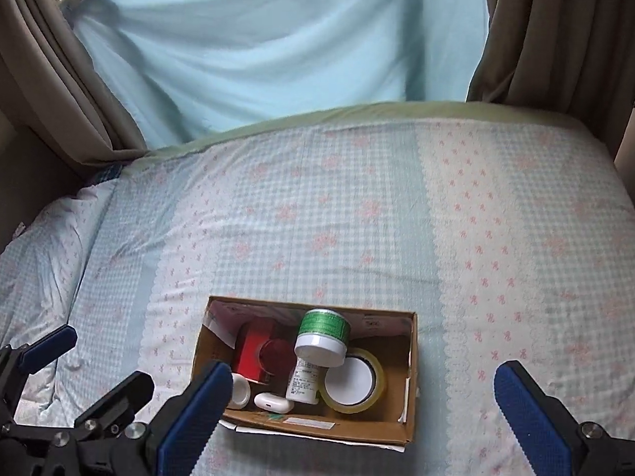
> Do you know how wide the white-lidded jar at (323, 335) is, in millimetres?
65 millimeters
> Now find how far the white-lidded jar at (323, 335) is from the box at (387, 335). Give it in millimetres.
121 millimeters
> Which would the camera see as farther away: the box at (387, 335) or the white-lidded jar at (323, 335)?
The box
